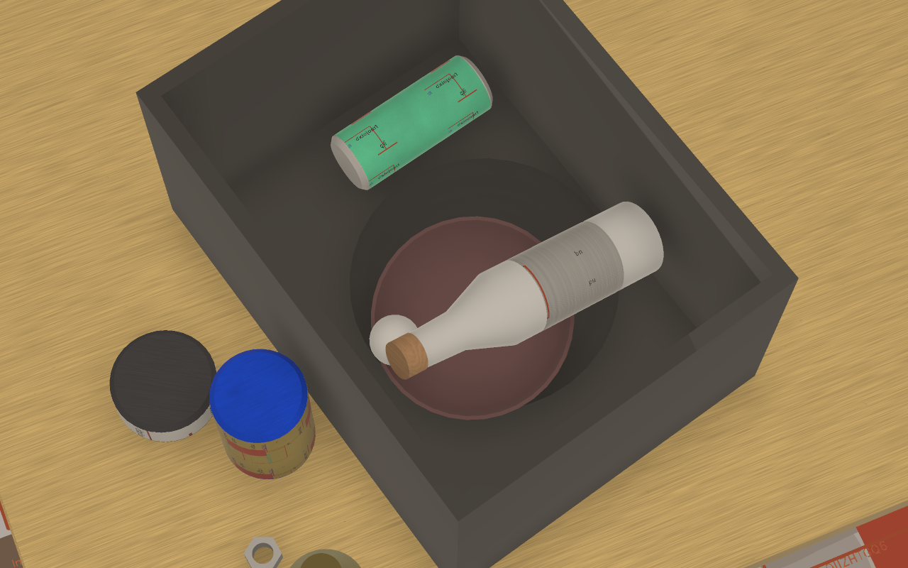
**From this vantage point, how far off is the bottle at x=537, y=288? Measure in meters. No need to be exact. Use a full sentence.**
Relative to the camera, the bottle at x=537, y=288 sits at a depth of 1.5 m.

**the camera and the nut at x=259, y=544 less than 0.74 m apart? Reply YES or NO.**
NO

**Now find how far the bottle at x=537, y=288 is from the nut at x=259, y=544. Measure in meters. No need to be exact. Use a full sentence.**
Measured point to point, the nut at x=259, y=544 and the bottle at x=537, y=288 are 0.3 m apart.

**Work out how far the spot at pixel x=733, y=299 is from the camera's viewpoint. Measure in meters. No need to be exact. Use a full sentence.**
The distance between the lens and the spot at pixel x=733, y=299 is 1.6 m.

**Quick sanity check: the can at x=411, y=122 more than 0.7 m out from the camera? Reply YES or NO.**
YES

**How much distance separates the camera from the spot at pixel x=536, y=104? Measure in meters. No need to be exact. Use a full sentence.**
In this image, the depth of the spot at pixel x=536, y=104 is roughly 1.7 m.

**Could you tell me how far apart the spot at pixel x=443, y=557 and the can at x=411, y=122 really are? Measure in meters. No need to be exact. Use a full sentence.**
The real-world distance between the spot at pixel x=443, y=557 and the can at x=411, y=122 is approximately 0.4 m.

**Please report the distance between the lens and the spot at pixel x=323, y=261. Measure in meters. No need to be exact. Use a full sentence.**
The z-distance from the camera to the spot at pixel x=323, y=261 is 1.7 m.

